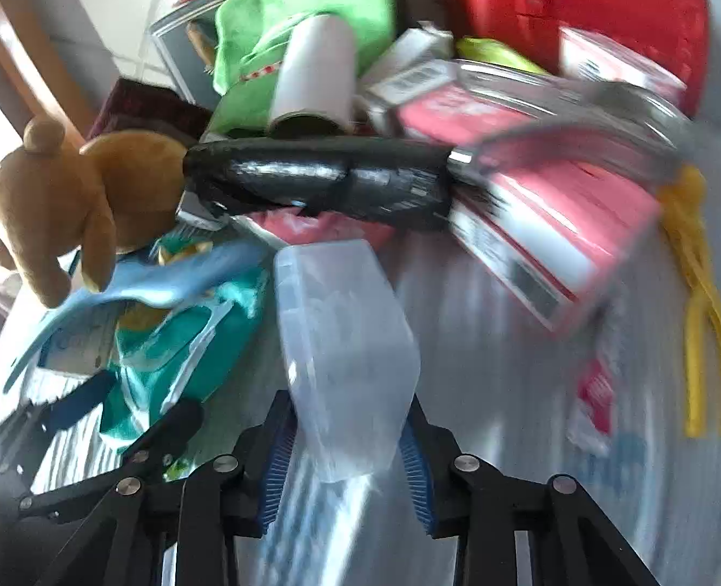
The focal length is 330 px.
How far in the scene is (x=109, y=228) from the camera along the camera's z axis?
6.34 inches

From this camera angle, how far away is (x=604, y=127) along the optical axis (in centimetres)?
8.5

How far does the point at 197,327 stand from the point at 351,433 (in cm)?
10.3

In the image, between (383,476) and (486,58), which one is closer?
(383,476)

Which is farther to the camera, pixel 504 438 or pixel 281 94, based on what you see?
pixel 281 94

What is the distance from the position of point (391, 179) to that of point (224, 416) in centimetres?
14.4

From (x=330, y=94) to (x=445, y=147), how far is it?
7.4 centimetres

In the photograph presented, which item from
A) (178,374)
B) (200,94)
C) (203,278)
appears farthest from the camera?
(200,94)

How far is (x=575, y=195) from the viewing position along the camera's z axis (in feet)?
0.304

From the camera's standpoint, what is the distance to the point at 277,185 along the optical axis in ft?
0.479

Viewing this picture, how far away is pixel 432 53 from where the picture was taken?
0.509 feet

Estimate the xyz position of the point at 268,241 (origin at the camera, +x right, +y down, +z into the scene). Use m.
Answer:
(-0.050, -0.029, 0.177)

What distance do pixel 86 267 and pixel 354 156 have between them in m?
0.166

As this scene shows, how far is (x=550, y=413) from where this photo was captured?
13.0 cm

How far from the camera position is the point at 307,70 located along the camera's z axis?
0.153 m

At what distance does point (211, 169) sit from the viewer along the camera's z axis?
0.159 m

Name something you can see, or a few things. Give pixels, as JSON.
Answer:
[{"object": "clear plastic box", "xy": [348, 344]}]

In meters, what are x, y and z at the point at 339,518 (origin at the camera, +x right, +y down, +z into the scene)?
(-0.008, 0.099, 0.123)
